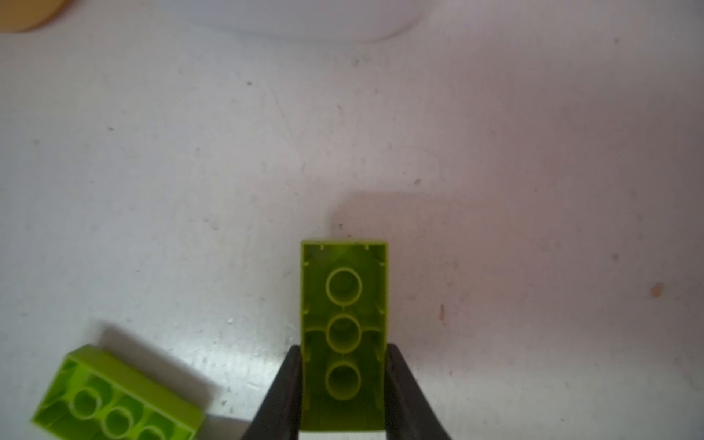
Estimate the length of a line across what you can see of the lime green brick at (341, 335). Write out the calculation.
Physical span ≈ 3.0 cm
Edge pixels: (301, 335), (385, 336)
Apparent span = sqrt((385 - 301)^2 + (336 - 335)^2) = 84 px
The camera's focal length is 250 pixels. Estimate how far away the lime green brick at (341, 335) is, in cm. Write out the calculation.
Distance = focal length * physical span / apparent span = 250 * 3.0 / 84 = 8.9 cm
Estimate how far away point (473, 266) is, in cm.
12.3
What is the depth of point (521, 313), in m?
0.123
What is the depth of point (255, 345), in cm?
12.0
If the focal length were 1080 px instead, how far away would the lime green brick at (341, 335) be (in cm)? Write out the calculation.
Distance = focal length * physical span / apparent span = 1080 * 3.0 / 84 = 38.6 cm
